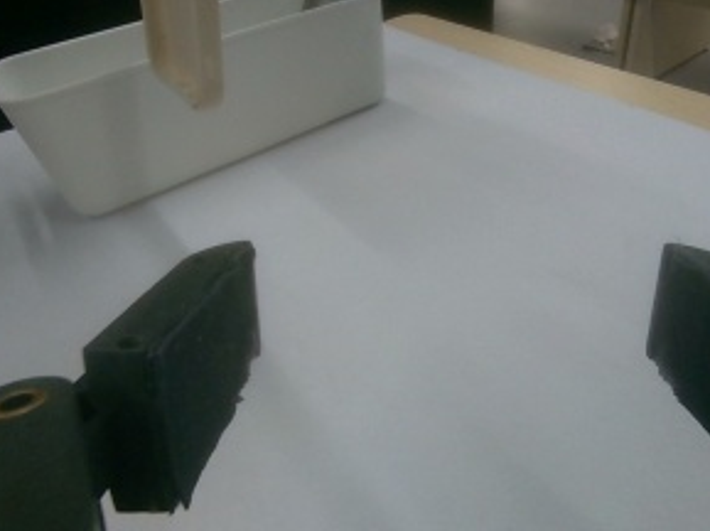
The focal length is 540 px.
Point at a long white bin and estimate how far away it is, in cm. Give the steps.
Location: (119, 141)
Edges: (28, 142), (381, 45)
Apparent size = sqrt((381 - 28)**2 + (142 - 45)**2) = 366 px
Physical size ~ 25.7 cm
Depth = focal length * physical size / apparent size = 540 * 25.7 / 366 = 37.9 cm
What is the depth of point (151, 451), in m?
0.066
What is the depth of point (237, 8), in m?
0.445
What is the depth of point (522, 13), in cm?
255.8
